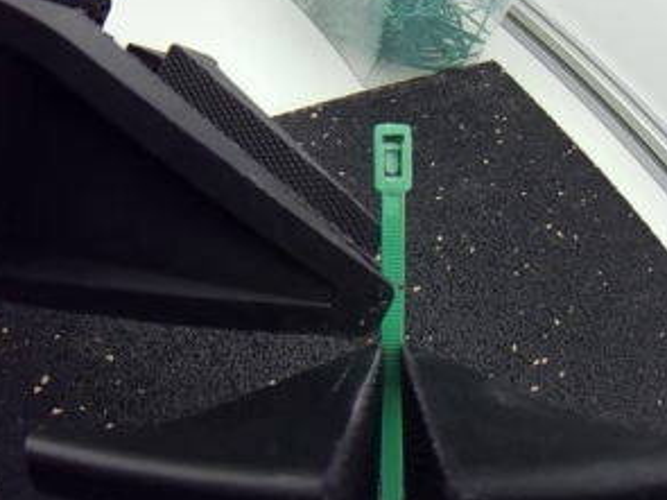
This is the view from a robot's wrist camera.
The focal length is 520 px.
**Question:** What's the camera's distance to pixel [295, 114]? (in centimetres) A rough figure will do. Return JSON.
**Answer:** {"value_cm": 43}

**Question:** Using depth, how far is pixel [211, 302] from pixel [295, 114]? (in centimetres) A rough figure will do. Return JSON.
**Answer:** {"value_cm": 37}

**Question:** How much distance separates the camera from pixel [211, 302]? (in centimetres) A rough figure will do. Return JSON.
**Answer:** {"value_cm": 8}

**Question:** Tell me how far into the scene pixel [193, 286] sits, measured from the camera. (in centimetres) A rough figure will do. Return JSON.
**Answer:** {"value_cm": 8}

